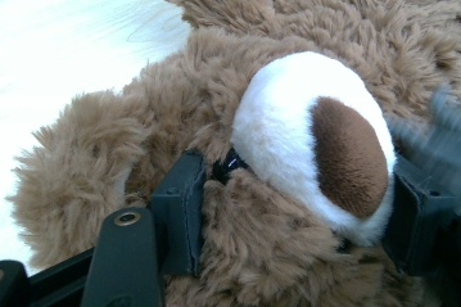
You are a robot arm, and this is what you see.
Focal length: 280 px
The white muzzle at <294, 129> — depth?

8.3 cm

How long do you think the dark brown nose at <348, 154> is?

3.4 cm

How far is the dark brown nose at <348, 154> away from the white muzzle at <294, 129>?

1.7 cm

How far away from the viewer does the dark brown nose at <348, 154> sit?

8.1 cm

